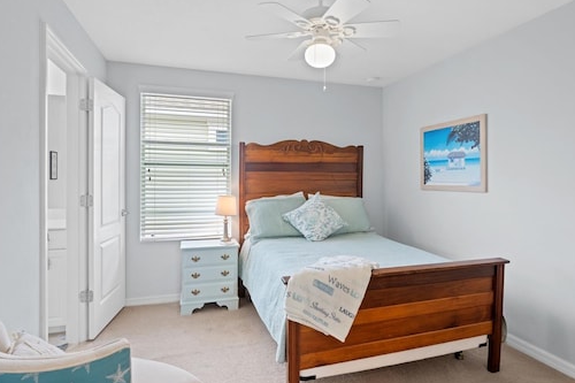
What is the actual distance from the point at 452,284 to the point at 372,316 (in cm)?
62

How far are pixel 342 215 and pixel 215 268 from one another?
1472 millimetres

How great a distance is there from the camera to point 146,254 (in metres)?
3.85

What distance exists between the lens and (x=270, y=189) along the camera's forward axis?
13.5ft

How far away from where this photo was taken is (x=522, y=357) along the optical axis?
2.71 metres

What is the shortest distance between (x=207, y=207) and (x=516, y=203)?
304 cm

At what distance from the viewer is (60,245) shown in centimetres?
310

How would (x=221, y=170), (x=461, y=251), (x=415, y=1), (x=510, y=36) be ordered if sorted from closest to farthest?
1. (x=415, y=1)
2. (x=510, y=36)
3. (x=461, y=251)
4. (x=221, y=170)

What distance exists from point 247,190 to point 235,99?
3.52 feet

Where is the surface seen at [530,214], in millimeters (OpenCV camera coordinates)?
(1912, 178, 2691)

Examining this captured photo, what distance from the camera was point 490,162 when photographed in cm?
304

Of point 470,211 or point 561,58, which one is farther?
point 470,211

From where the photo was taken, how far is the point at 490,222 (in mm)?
3057

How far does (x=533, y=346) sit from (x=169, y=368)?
269 centimetres

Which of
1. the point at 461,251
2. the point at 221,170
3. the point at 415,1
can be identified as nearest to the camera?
the point at 415,1

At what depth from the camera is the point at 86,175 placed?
295 cm

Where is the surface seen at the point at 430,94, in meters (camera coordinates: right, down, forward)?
(1.58, -1.07, 3.74)

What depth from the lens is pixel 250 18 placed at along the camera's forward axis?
8.50 ft

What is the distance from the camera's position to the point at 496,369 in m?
2.46

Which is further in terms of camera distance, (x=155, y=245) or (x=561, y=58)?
(x=155, y=245)

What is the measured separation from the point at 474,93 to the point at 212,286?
3.18 m

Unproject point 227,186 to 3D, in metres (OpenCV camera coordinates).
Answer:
(-0.70, -0.06, 4.05)
